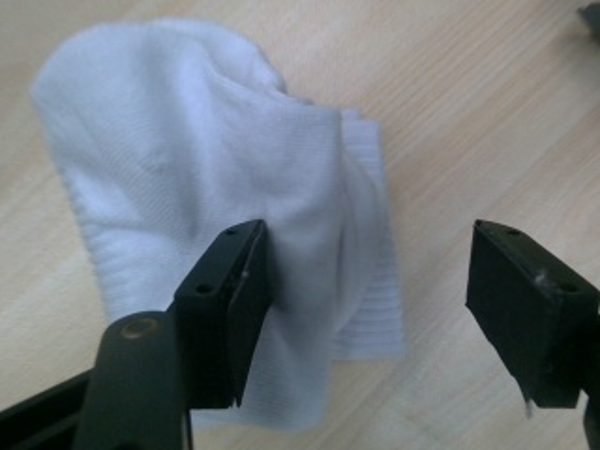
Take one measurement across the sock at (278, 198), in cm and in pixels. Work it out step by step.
True size ≈ 8.2 cm
Edges: (93, 264), (381, 163)
Size in the image = √((381 − 93)² + (264 − 163)²) = 305 px
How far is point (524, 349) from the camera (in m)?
0.075
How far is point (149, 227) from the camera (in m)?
0.100
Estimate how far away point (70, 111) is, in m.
0.096
